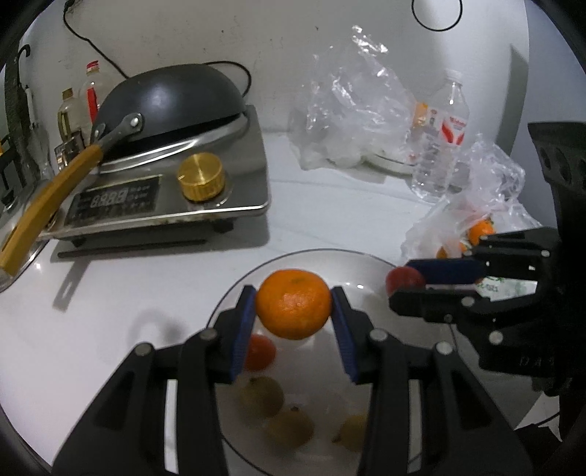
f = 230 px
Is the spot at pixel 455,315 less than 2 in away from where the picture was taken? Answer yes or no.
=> No.
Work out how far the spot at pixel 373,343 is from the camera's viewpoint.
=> Approximately 2.8 in.
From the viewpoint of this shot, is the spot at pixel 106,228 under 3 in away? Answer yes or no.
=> No.
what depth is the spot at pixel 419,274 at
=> Approximately 5.0 in.
